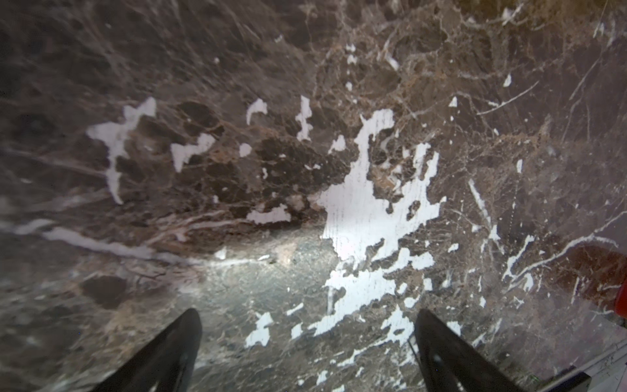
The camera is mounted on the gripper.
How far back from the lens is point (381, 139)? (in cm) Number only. 13.2
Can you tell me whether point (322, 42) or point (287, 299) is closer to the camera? point (322, 42)
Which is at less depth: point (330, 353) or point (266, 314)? point (266, 314)
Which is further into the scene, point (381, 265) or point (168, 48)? point (381, 265)
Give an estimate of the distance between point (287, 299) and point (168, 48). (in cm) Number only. 13.1
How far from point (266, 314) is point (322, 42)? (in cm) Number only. 14.2
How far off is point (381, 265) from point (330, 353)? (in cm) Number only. 6.9
